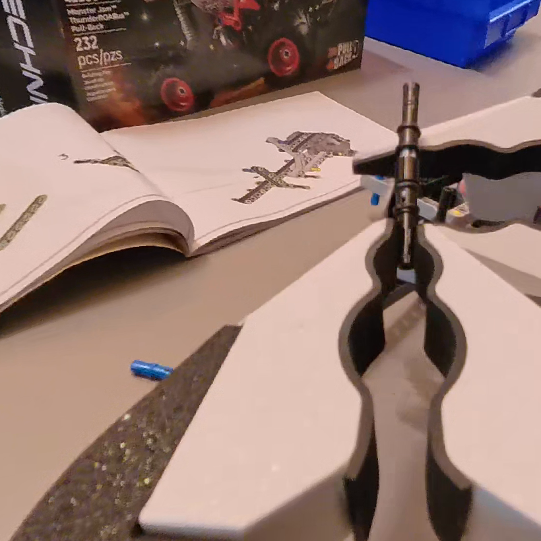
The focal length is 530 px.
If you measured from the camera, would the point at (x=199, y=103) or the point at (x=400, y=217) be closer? point at (x=400, y=217)
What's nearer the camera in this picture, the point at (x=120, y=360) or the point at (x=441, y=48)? point at (x=120, y=360)
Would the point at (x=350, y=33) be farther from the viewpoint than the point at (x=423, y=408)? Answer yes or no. Yes
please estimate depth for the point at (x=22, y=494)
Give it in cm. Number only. 19.2
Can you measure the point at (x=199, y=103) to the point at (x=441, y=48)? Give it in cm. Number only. 27.3
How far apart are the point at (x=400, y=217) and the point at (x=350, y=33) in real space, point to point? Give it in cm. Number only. 38.4
